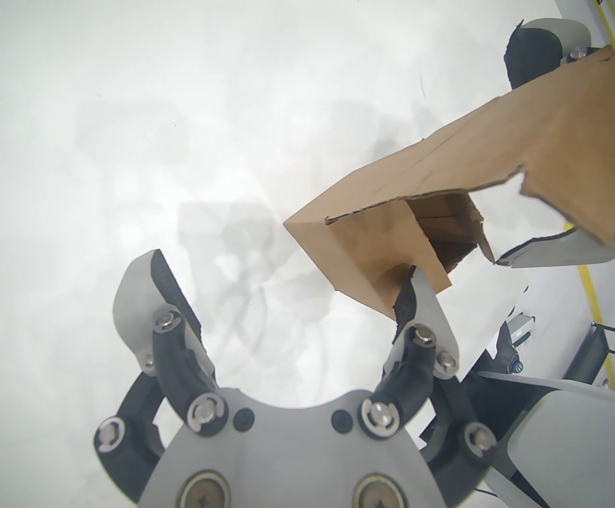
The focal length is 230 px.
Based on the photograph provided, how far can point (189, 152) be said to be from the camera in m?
0.162

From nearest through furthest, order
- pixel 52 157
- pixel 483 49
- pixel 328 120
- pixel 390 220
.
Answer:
pixel 390 220, pixel 52 157, pixel 328 120, pixel 483 49

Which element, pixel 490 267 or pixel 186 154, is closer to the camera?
pixel 186 154

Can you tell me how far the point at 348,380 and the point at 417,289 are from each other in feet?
0.541

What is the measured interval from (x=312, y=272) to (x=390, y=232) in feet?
0.309

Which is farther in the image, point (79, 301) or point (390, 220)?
point (79, 301)

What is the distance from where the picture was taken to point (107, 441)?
59mm

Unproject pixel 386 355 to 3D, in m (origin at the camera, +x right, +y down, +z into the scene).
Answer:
(0.097, 0.102, 0.239)

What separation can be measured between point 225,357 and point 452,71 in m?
0.354

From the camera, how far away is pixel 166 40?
0.148 m

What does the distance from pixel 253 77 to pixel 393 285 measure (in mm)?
178

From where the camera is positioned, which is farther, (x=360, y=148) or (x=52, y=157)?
(x=360, y=148)

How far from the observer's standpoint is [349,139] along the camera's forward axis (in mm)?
197

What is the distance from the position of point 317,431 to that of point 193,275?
0.147 metres

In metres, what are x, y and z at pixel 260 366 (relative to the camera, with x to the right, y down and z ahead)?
(-0.029, 0.094, 0.198)

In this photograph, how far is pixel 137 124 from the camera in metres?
0.150

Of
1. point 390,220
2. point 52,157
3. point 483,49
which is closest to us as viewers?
point 390,220

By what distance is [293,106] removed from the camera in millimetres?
180

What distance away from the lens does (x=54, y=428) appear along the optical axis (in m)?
0.154

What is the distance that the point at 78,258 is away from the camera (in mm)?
149

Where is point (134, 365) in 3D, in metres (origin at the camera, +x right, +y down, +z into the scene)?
(-0.120, 0.081, 0.168)

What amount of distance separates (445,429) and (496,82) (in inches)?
14.27

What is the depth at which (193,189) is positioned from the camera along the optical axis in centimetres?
16.6
